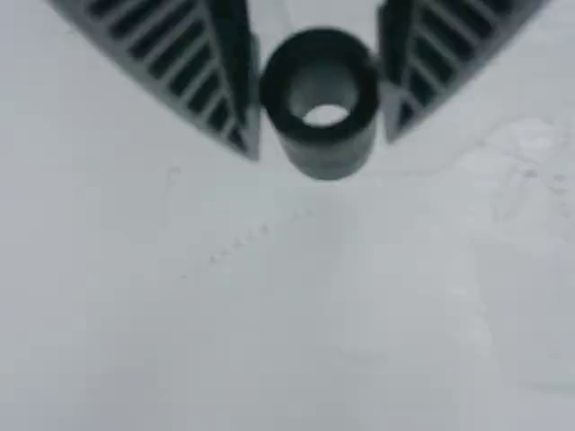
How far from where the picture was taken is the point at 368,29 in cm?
20.1

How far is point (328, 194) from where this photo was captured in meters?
0.197

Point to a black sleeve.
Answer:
(319,98)
